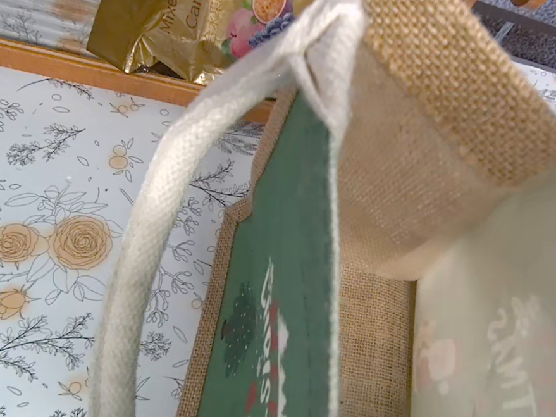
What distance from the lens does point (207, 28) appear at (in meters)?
0.35

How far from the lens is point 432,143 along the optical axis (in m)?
0.15

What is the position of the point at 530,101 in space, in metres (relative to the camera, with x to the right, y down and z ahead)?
(0.076, -0.029, 0.126)

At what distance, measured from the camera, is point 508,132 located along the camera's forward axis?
13.8 cm

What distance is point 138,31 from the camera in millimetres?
333

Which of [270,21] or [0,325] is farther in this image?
[270,21]

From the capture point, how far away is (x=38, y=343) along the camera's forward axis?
0.906 ft

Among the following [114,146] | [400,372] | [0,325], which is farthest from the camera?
[114,146]

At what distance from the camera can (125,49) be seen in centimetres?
33.1

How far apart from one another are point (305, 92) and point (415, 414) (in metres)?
0.25

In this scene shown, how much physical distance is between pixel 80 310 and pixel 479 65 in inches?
10.75

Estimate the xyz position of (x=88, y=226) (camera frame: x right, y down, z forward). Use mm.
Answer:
(-133, 14, 315)

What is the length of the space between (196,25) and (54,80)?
119 mm

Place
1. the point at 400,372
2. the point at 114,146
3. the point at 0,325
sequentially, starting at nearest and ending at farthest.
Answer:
1. the point at 0,325
2. the point at 400,372
3. the point at 114,146

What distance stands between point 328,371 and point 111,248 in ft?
0.88

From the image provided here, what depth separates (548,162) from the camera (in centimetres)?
14.7

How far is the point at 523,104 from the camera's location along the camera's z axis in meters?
0.13

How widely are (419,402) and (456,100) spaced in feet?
0.69

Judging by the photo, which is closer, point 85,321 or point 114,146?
point 85,321

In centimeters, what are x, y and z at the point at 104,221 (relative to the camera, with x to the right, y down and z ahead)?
(-12.4, 1.0, 31.9)

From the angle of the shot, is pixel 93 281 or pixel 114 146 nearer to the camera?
pixel 93 281

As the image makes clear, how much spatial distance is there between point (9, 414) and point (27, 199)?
0.13m

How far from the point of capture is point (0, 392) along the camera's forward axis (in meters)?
0.26
